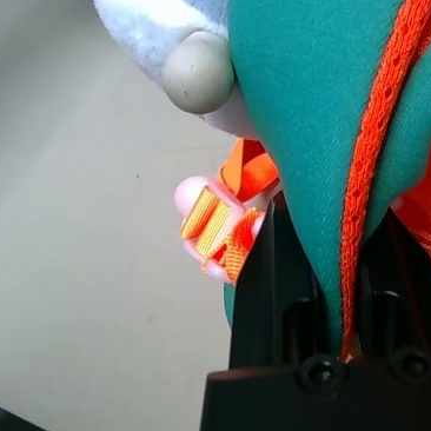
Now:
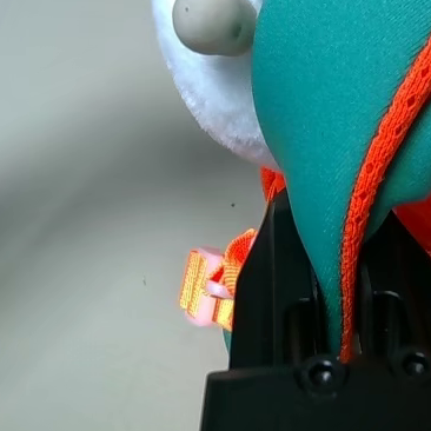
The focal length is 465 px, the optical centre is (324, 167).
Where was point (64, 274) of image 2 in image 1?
[51, 183]
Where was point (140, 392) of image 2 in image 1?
[135, 284]
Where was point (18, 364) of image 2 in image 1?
[16, 264]
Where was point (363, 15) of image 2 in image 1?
moved
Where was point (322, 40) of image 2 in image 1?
moved
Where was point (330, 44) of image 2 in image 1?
moved
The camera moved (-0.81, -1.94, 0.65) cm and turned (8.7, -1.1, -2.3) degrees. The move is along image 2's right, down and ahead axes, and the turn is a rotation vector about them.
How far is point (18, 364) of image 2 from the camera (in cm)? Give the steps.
Same point in image 1: (16, 264)
Lens distortion: too large to triangulate
Depth ≈ 25.2 cm
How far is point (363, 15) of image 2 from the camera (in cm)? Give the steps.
Same point in image 1: it moved, so can't triangulate
Depth ≈ 7.5 cm
